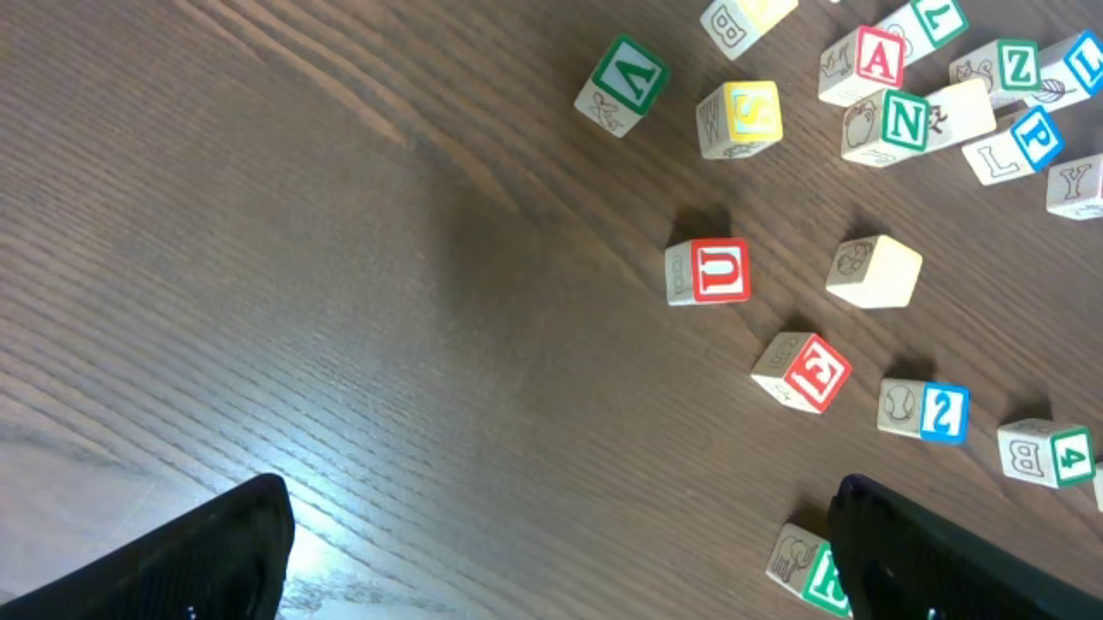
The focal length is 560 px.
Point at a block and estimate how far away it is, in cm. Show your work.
Position in the image: (626, 83)
Opposite edges: (598, 125), (647, 52)
Apparent size = √((647 - 598)² + (125 - 52)²) = 88 px
Real size ≈ 4.1 cm
Depth = focal length · real size / apparent size = 560 · 4.1 / 88 = 26.1 cm
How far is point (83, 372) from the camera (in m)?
0.235
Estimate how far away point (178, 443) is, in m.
0.242
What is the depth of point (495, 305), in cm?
27.5
